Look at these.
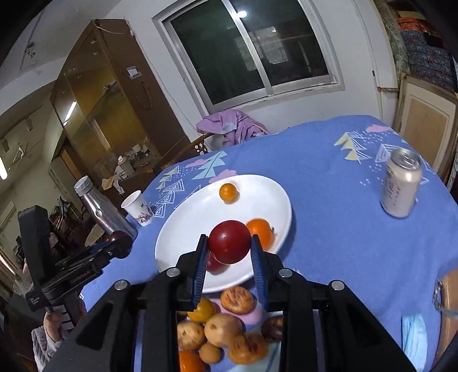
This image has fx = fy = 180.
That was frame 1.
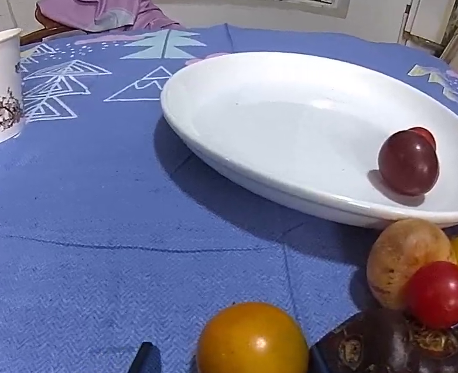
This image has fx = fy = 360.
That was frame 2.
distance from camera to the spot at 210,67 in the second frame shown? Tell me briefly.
Looks like 306 mm.
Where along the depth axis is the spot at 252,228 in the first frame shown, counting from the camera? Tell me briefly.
Around 233 mm.
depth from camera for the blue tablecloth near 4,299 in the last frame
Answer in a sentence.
That's 137 mm.
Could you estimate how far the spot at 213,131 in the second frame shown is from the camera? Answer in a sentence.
The spot at 213,131 in the second frame shown sits about 253 mm away.
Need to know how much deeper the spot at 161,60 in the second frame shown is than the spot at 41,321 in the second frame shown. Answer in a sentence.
The spot at 161,60 in the second frame shown sits 266 mm further back.
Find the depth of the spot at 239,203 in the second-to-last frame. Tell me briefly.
356 mm, roughly.
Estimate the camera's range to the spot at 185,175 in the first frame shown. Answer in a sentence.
I'd say 585 mm.
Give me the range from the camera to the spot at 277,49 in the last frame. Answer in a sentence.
It's 467 mm away.
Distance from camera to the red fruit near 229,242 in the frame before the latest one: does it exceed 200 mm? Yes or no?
no
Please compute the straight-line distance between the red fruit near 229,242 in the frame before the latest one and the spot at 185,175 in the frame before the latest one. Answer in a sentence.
The distance is about 505 mm.
